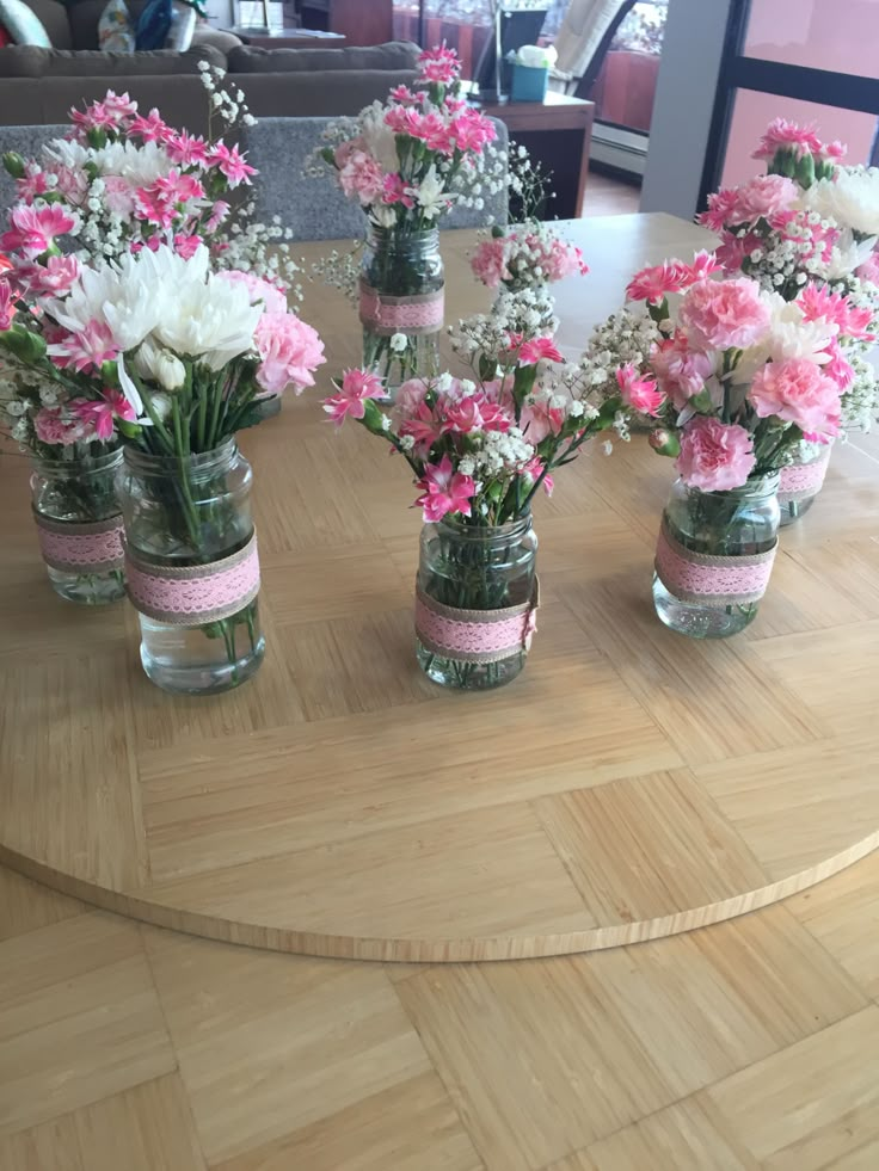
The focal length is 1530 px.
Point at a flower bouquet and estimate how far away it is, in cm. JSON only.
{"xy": [478, 490], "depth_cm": 89.3}
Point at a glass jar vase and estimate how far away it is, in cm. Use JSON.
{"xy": [194, 568], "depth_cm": 92.1}
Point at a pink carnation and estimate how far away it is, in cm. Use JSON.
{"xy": [724, 314], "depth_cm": 90.2}
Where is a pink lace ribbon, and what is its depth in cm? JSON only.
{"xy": [194, 587], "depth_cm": 92.6}
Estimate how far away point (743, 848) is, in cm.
88.5
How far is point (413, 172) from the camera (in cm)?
126.9
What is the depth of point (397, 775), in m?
0.926
